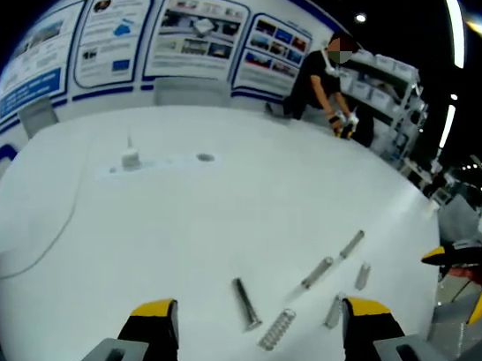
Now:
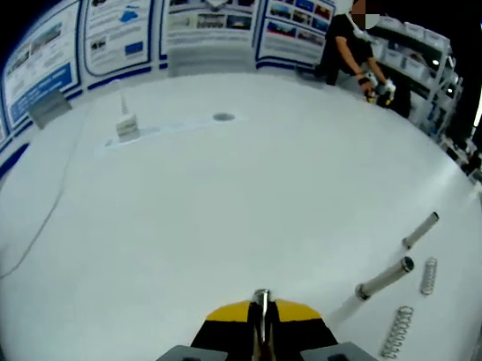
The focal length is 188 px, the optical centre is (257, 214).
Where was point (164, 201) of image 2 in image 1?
[170, 224]
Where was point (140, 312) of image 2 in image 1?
[161, 297]
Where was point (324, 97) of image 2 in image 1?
[289, 134]
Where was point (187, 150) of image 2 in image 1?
[181, 186]
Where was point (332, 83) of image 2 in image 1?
[299, 116]
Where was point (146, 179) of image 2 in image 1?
[153, 206]
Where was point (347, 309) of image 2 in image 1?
[295, 294]
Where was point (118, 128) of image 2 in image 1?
[123, 159]
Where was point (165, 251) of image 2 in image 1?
[175, 257]
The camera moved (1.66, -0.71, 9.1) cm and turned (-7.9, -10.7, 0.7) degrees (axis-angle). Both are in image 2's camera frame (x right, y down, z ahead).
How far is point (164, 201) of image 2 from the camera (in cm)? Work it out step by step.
In image 1: (170, 224)
Lens distortion: too large to triangulate
Depth by eye ≈ 16.9 cm
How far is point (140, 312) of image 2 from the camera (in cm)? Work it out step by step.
In image 1: (161, 297)
Lens distortion: too large to triangulate
Depth by eye ≈ 10.2 cm
